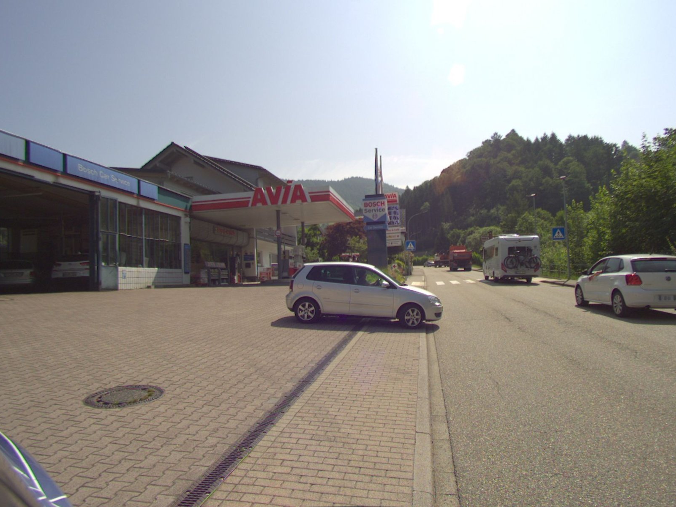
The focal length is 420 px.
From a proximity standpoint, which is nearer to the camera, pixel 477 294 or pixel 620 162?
pixel 477 294

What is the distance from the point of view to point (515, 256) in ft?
73.5

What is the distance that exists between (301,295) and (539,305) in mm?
7221

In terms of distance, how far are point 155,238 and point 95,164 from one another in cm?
734

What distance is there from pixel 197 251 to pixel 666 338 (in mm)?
29973

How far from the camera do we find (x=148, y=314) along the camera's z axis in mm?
10292

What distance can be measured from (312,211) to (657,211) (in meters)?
16.7

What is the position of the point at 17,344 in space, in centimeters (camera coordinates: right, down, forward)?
(-488, 134, 668)

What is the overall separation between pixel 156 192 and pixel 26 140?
661 cm

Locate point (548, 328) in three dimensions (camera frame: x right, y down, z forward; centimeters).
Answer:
(437, 151, 853)

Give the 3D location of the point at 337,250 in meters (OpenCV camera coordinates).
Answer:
(0.03, -0.48, 61.90)

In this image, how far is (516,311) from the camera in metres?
11.6

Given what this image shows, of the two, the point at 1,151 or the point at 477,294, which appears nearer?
the point at 1,151

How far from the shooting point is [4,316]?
9062 millimetres

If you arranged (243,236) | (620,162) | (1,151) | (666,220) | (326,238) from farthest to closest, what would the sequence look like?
1. (326,238)
2. (243,236)
3. (620,162)
4. (666,220)
5. (1,151)

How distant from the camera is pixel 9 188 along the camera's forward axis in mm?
17298

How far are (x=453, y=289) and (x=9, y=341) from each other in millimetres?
18880

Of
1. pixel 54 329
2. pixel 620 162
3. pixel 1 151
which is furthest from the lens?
pixel 620 162

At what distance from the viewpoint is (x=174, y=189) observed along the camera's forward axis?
25.0 m

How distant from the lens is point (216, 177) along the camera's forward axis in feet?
105

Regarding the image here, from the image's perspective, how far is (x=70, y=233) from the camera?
970 inches

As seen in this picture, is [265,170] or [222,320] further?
[265,170]

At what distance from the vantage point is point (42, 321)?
341 inches
